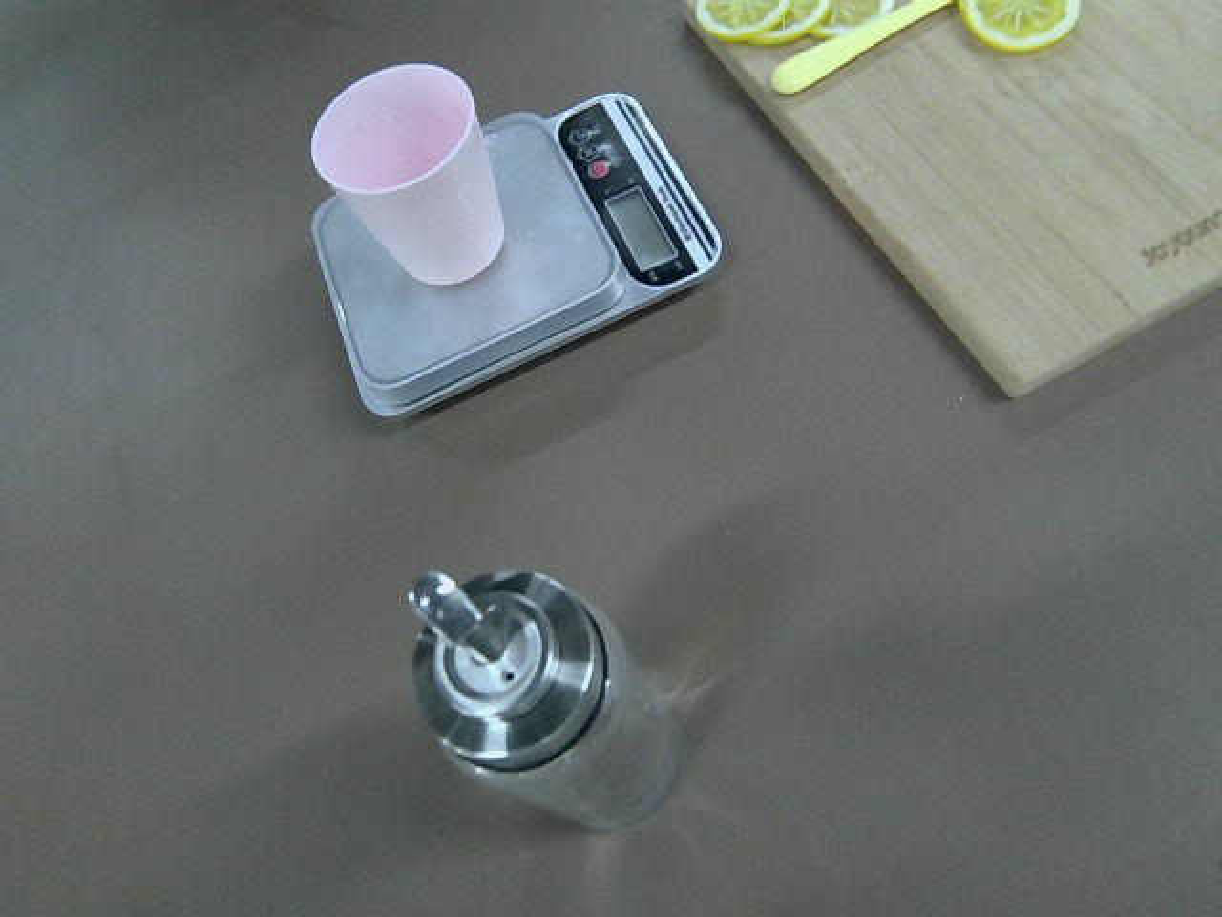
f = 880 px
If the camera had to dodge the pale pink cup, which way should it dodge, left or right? right
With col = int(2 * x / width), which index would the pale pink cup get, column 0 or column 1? column 0
